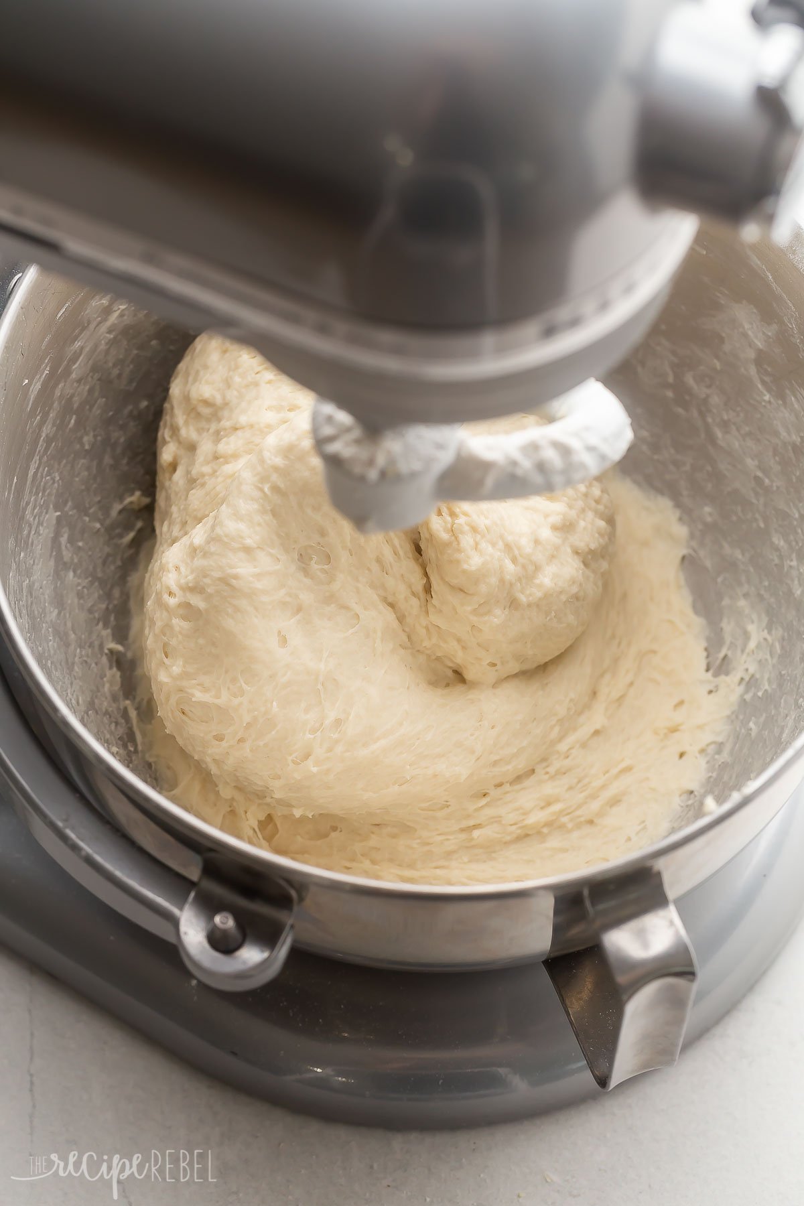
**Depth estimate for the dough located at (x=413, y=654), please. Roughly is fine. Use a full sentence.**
The distance from the camera to the dough located at (x=413, y=654) is 49 centimetres.

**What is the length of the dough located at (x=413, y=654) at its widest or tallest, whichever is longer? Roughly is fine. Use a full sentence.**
Taking its longest dimension, the dough located at (x=413, y=654) measures about 17 centimetres.

